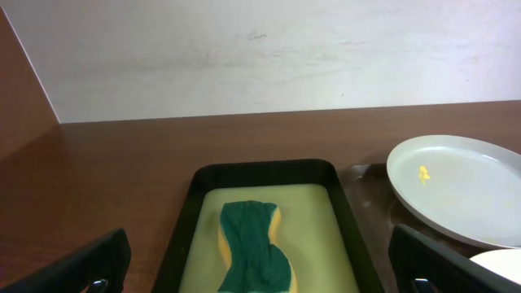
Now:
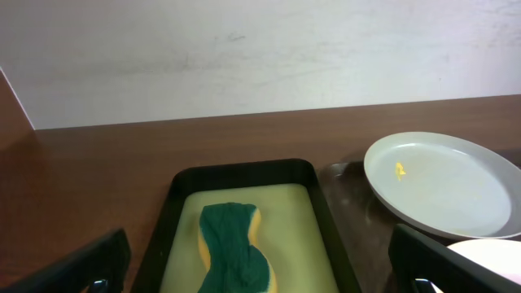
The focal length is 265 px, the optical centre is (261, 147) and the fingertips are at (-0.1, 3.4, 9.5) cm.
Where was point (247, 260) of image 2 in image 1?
[268, 259]
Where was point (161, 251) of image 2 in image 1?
[182, 246]
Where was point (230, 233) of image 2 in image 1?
[251, 231]
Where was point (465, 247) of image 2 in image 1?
[494, 256]
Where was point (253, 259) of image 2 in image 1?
[274, 257]
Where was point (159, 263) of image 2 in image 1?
[180, 258]
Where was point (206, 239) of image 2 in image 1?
[226, 236]
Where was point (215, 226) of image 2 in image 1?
[235, 224]
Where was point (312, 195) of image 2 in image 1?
[332, 196]
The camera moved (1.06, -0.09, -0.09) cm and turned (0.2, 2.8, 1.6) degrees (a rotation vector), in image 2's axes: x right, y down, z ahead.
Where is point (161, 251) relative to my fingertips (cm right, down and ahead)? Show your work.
Match in image 1: (182, 246)
Lens distortion: small
With the camera's turn undone = (182, 246) rotated by (-0.2, -2.8, -1.6) degrees = (170, 251)
Disparity in x = 170 - 161 = 9 px, too small to triangulate
Depth by eye ≈ 27.7 cm
Right of the camera = (x - centre x) × depth / focal length = (161 - 261) × 27.7 / 265 = -10.5 cm
Down from the camera = (y - centre y) × depth / focal length = (251 - 147) × 27.7 / 265 = 10.9 cm
From the fingertips = (right, down, depth) - fingertips = (-10.5, 10.9, 27.7) - (-0.1, 3.4, 9.5) = (-10.4, 7.5, 18.2) cm
Between the fingers? no
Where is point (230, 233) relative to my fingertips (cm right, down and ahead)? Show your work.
Match in image 1: (251, 231)
Lens distortion: small
With the camera's turn undone = (251, 231) rotated by (-0.2, -2.8, -1.6) degrees = (240, 233)
Disparity in x = 240 - 230 = 10 px
Pixels from centre = 240 - 261 = -21 px
Depth = (focal length × move right - pixels from centre × move ahead) / disparity = (265 × 1.06 - (-21) × (-0.09)) / 10 = (280.9 - 1.89) / 10 = 279.01 / 10 = 27.9 cm
Right of the camera = (x - centre x) × depth / focal length = (230 - 261) × 27.9 / 265 = -3.3 cm
Down from the camera = (y - centre y) × depth / focal length = (233 - 147) × 27.9 / 265 = 9.1 cm
From the fingertips = (right, down, depth) - fingertips = (-3.3, 9.1, 27.9) - (-0.1, 3.4, 9.5) = (-3.2, 5.7, 18.4) cm
Between the fingers? no
